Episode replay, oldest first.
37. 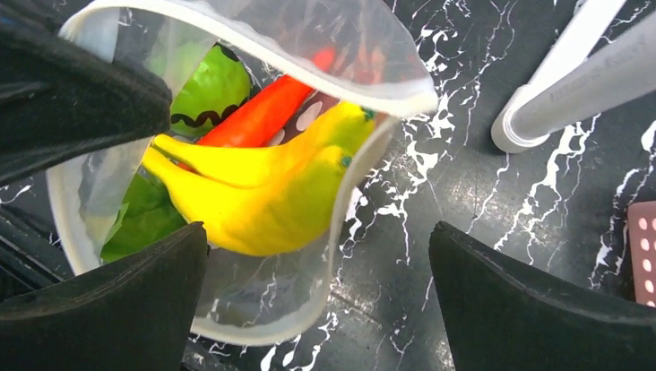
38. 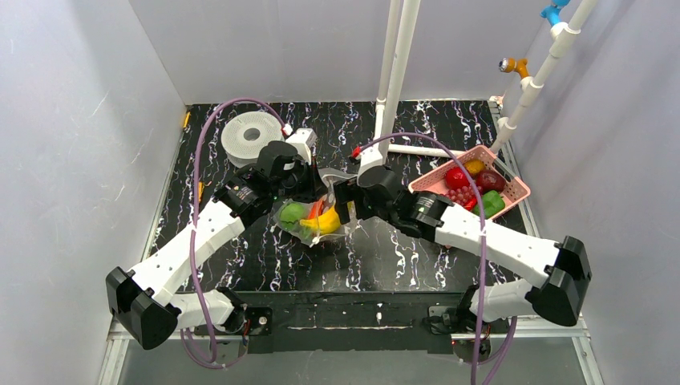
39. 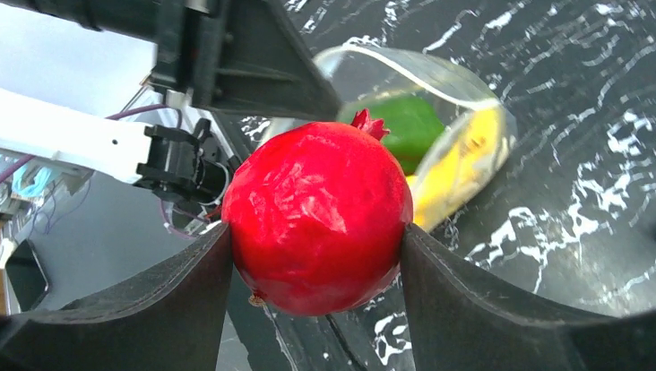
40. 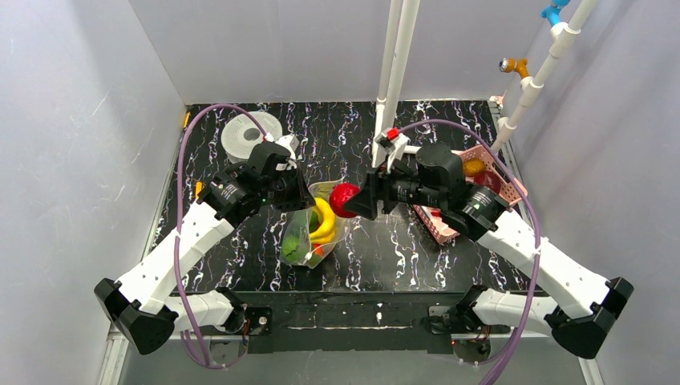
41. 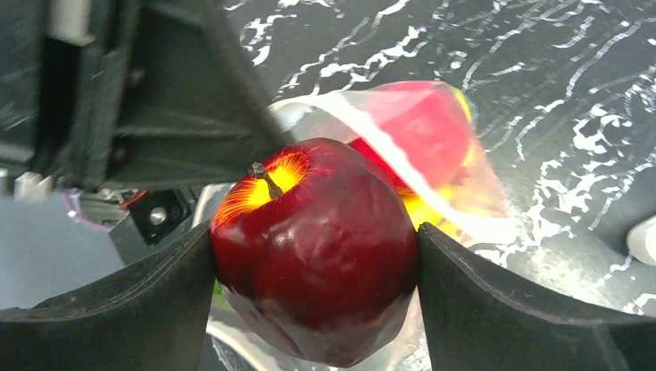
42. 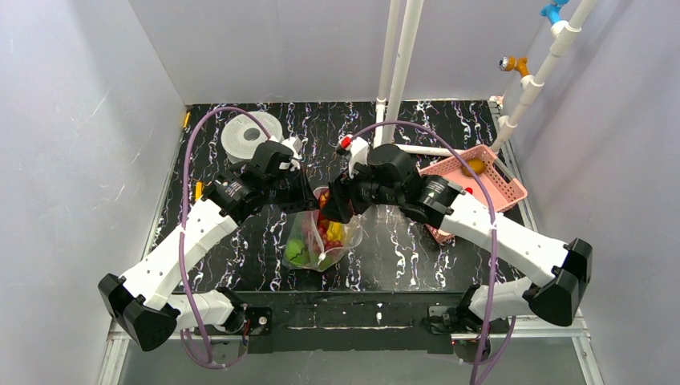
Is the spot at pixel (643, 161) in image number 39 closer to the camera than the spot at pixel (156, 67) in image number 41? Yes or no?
no
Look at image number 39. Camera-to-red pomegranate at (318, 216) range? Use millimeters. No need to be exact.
124
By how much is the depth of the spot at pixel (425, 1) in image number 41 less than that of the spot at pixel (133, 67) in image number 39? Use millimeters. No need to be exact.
314
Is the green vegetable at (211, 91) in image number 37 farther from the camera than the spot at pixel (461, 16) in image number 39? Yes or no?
no
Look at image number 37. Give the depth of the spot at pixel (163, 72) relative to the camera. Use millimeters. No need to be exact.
122
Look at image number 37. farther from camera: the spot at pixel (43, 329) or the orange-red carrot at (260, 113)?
orange-red carrot at (260, 113)
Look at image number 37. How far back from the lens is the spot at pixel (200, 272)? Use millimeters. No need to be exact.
140
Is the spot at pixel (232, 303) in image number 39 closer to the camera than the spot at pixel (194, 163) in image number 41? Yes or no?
no
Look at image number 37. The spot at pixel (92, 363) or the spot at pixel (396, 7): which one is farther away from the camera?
spot at pixel (396, 7)
